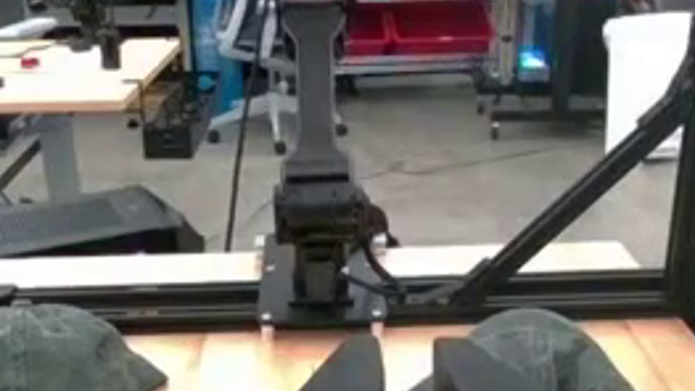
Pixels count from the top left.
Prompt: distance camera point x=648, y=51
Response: 3448mm

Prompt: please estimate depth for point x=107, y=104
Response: 1958mm

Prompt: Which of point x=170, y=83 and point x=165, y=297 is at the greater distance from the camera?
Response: point x=170, y=83

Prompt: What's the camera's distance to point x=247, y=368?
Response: 781mm

